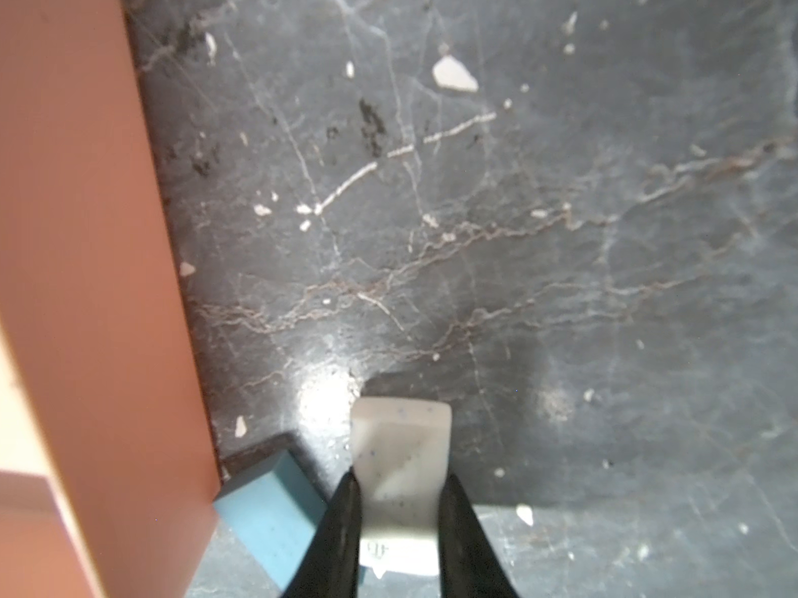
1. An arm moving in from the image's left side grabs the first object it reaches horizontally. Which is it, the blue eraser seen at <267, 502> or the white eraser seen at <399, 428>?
The blue eraser.
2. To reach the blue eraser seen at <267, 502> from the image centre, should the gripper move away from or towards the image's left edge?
Towards.
